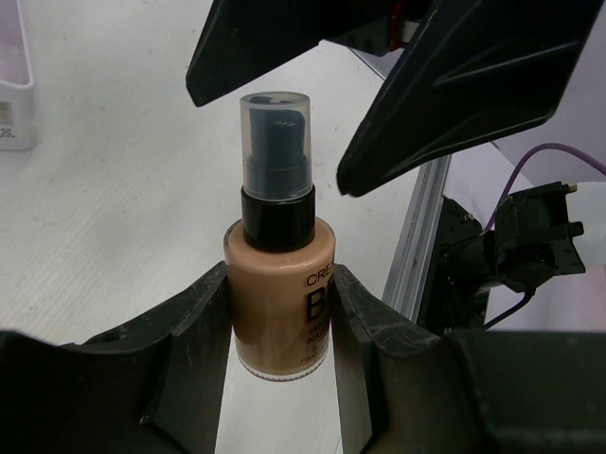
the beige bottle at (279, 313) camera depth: 0.115 m
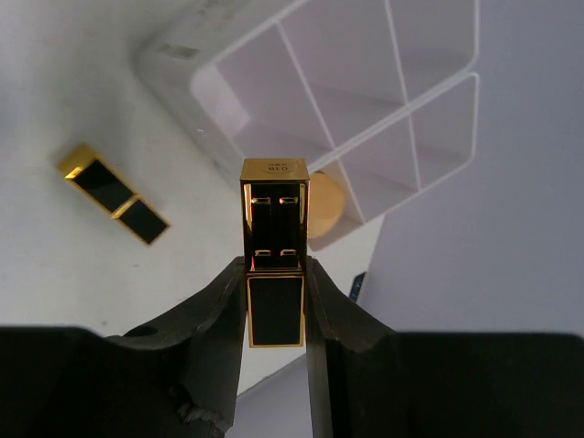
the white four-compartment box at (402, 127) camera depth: 0.242 m
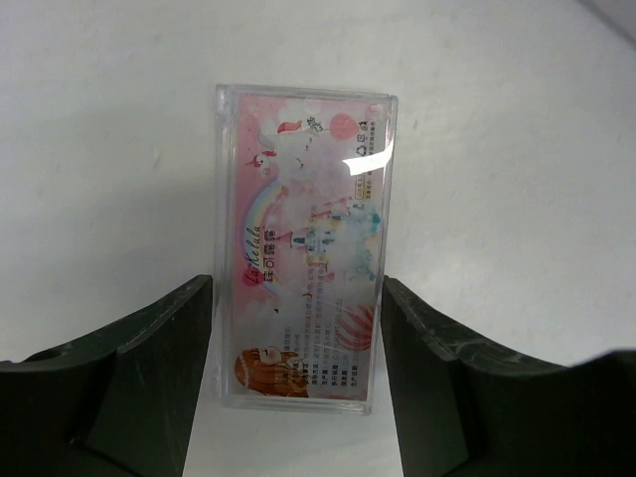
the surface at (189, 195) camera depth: 0.147 m
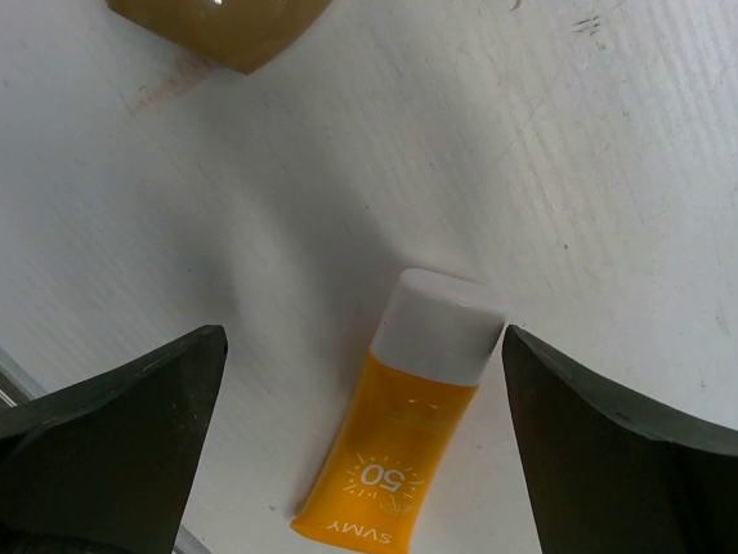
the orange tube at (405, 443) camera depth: 0.155 m
